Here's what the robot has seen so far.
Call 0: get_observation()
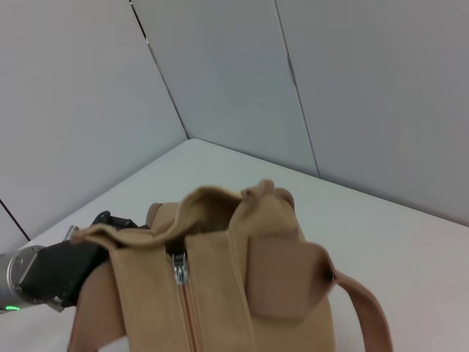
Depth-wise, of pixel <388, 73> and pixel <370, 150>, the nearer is pixel <388, 73>.
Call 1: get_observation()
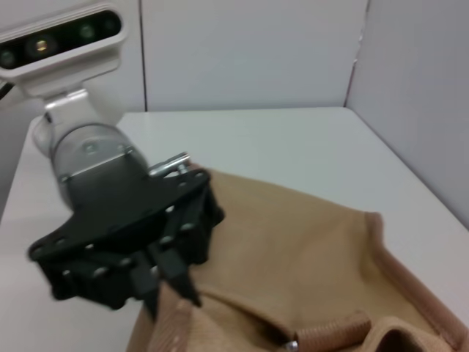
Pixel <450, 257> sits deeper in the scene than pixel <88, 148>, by 253 millimeters.
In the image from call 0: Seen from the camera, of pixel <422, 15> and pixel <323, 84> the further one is pixel <323, 84>.
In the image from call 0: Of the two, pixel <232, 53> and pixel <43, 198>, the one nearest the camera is pixel <232, 53>.
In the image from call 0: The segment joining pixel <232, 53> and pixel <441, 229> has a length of 424 millimeters.
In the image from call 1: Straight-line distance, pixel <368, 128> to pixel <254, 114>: 217 millimeters.
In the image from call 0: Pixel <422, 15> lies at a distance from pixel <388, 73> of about 84 millimeters.
